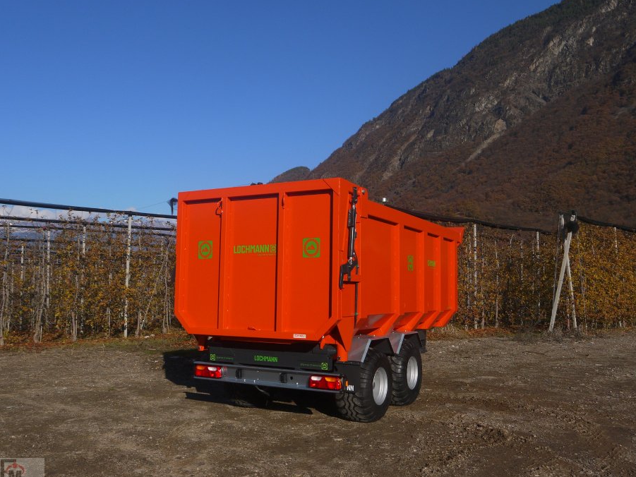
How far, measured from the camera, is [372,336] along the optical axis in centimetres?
694

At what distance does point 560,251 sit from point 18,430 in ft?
49.0

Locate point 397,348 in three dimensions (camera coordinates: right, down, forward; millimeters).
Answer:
(1024, 1419, 7440)

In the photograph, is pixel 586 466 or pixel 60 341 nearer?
pixel 586 466

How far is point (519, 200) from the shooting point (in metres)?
59.1

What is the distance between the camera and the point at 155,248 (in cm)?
1464

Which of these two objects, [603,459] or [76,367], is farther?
[76,367]

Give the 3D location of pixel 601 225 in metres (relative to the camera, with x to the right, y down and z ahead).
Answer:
(9.07, -0.42, 18.60)

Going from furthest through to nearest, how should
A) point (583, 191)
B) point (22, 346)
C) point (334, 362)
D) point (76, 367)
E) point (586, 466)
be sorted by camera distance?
point (583, 191) → point (22, 346) → point (76, 367) → point (334, 362) → point (586, 466)

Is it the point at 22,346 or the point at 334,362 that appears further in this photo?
the point at 22,346

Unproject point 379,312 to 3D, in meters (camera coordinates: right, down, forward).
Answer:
(0.73, 0.89, 6.92)

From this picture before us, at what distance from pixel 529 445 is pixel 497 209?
54.3 meters

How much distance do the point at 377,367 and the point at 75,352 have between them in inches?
304

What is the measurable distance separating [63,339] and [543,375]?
33.9 feet

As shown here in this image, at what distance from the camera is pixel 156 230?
1520cm

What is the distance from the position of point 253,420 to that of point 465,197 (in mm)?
61903

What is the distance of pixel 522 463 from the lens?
5.26 m

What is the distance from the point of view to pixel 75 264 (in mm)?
13068

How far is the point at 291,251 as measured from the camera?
640 centimetres

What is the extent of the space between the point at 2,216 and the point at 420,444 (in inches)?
430

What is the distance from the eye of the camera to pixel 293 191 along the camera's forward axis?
639cm

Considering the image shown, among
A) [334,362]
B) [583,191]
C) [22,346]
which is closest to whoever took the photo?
[334,362]

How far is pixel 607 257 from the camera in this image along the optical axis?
18.1 metres
